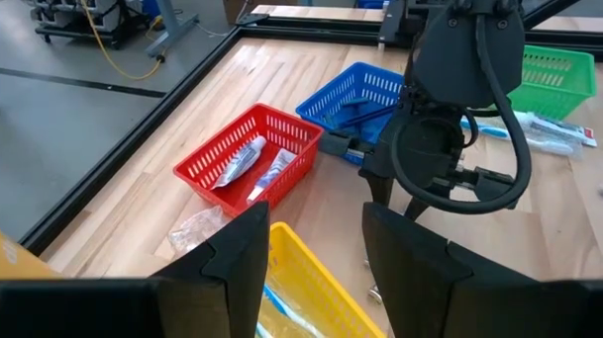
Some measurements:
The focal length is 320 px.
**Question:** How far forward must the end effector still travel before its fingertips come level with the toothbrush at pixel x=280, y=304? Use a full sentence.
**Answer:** Along the gripper's pointing direction, the toothbrush at pixel x=280, y=304 lies ahead of the fingertips by 0.114 metres.

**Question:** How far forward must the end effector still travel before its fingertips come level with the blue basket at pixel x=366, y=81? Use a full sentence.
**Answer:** Along the gripper's pointing direction, the blue basket at pixel x=366, y=81 lies ahead of the fingertips by 0.403 metres.

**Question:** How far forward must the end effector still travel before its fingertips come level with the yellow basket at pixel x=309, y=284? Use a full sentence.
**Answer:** Along the gripper's pointing direction, the yellow basket at pixel x=309, y=284 lies ahead of the fingertips by 0.129 metres.

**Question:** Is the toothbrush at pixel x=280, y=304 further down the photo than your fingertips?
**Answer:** Yep.

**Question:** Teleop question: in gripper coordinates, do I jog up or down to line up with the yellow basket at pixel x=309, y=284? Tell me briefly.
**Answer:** It's down in the gripper's frame.

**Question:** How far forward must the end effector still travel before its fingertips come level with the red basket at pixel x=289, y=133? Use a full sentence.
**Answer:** Along the gripper's pointing direction, the red basket at pixel x=289, y=133 lies ahead of the fingertips by 0.309 metres.

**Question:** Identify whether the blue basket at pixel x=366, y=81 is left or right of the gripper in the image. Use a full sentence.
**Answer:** Relative to the gripper, the blue basket at pixel x=366, y=81 is on the right.

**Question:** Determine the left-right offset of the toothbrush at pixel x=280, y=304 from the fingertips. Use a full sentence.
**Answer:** To line the gripper up with the toothbrush at pixel x=280, y=304, it needs to move 0.017 metres left.

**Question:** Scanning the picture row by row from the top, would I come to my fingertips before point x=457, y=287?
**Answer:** Yep.

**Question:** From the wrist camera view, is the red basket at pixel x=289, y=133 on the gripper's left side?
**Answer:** yep

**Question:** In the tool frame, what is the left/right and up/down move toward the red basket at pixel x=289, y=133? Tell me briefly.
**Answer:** Shift 0.010 metres left and 0.052 metres down.

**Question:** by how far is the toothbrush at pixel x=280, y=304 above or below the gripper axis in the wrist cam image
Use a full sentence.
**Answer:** The up/down offset of the toothbrush at pixel x=280, y=304 from the tool axis, in the gripper frame, is 0.147 metres down.

